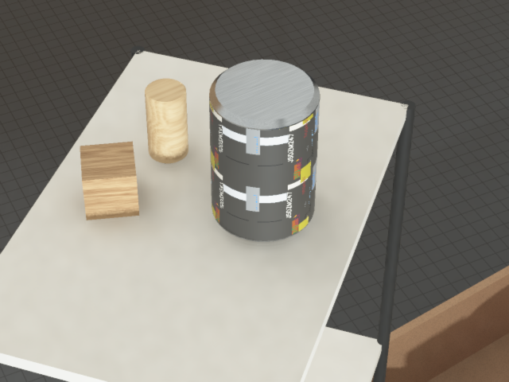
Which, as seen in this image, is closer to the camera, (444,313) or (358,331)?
(444,313)

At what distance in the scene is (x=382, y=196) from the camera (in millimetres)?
1804

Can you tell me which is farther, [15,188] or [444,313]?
[15,188]

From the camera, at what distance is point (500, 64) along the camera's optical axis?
6.659 ft

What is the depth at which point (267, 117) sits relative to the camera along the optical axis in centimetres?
84.7

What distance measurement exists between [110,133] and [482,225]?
0.868 metres

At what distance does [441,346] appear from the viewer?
152.9 centimetres

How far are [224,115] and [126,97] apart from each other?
0.675 feet

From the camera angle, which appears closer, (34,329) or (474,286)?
(34,329)

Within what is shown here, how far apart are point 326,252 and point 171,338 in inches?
5.17

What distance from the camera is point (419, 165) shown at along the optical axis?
1.853m

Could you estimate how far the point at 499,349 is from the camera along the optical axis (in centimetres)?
159.4

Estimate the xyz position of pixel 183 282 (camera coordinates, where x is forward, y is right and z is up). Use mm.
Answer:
(889, -48, -62)

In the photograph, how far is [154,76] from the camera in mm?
1060

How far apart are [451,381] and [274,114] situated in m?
0.791

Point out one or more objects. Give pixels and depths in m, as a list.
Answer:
- cylinder (166, 120): 0.951 m
- block (109, 181): 0.912 m

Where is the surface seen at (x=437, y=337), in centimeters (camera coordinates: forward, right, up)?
(150.9, 21.2, -16.9)

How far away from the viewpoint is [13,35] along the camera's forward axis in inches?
81.96
